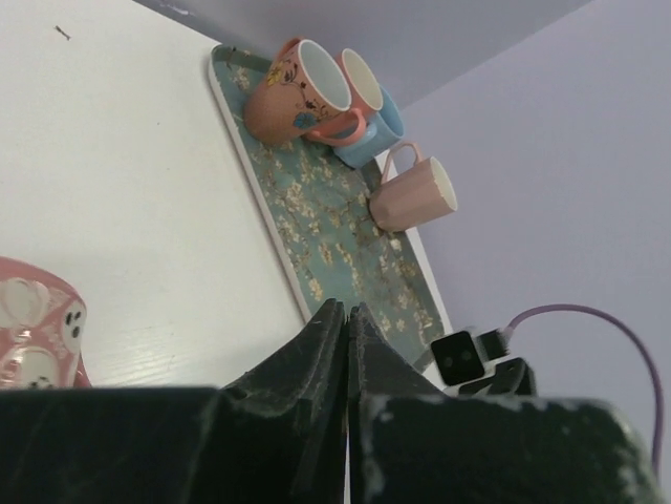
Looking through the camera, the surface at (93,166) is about 35.0 cm away.
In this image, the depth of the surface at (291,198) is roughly 52.9 cm.
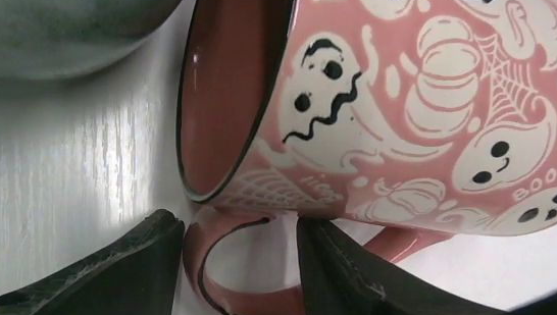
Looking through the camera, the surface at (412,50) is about 9.1 cm away.
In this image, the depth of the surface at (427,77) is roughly 9.4 cm.
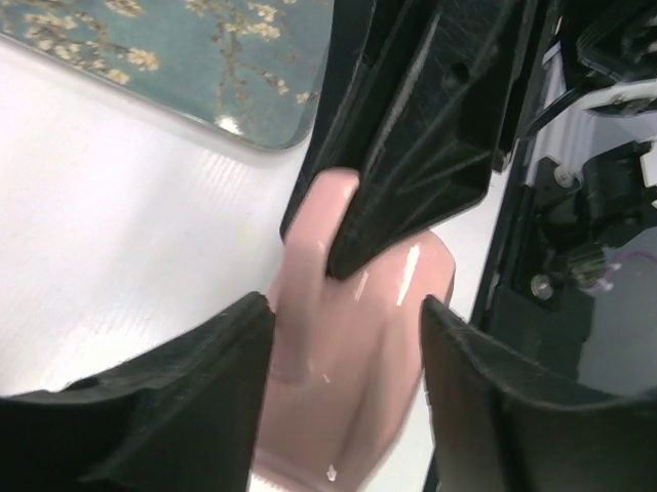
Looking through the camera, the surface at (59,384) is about 31.7 cm away.
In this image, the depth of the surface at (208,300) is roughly 36.8 cm.
